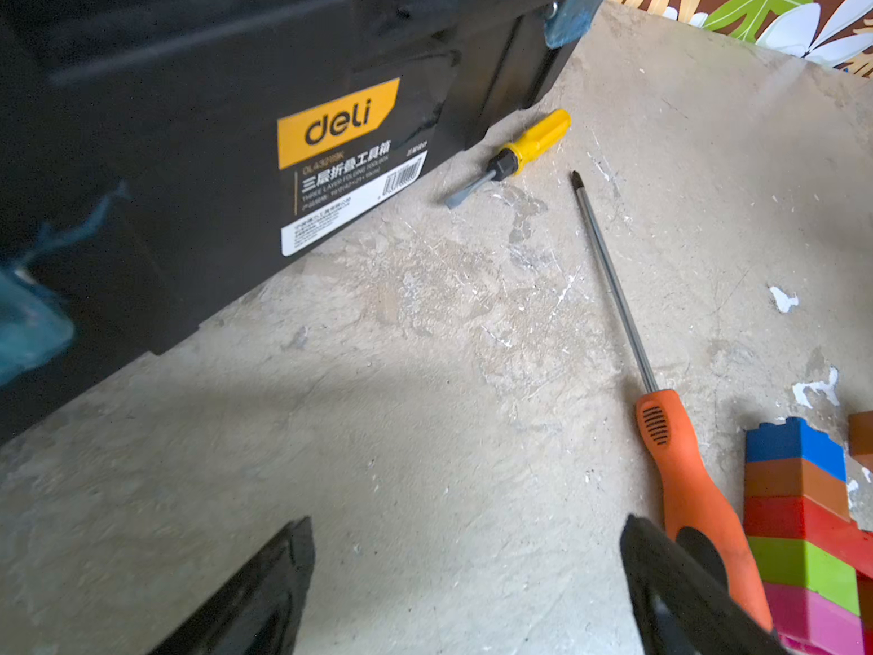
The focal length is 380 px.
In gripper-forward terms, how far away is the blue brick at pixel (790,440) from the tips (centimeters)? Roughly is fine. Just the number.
9
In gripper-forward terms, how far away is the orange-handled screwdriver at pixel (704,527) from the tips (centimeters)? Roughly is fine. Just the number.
5
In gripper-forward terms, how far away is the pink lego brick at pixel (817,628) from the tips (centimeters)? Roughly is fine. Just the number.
3
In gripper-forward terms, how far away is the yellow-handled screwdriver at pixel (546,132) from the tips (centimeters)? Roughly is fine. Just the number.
22
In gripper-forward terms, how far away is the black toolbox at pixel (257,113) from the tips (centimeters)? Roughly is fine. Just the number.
5
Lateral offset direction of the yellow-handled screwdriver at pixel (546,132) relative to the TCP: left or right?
right
